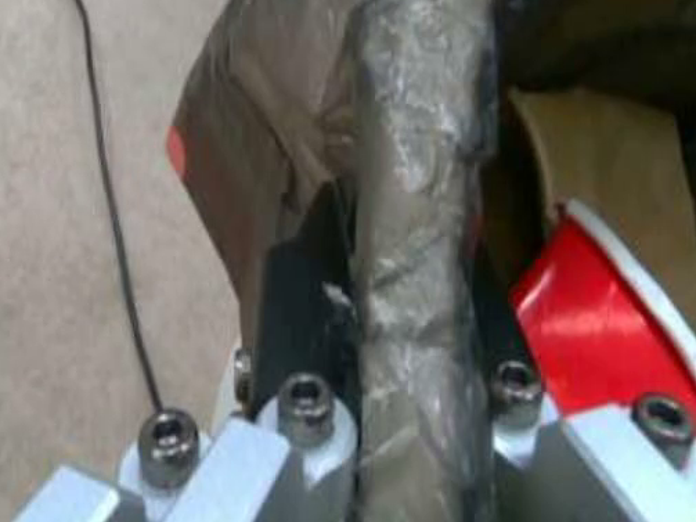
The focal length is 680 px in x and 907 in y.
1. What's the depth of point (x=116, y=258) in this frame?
Approx. 56.5 cm.
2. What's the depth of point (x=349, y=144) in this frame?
Approx. 12.8 cm.
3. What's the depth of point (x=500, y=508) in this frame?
Approx. 10.0 cm.
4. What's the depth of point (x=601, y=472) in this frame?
Approx. 8.0 cm.
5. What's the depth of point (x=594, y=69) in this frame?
Approx. 23.7 cm.
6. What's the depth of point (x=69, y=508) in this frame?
Approx. 7.5 cm.
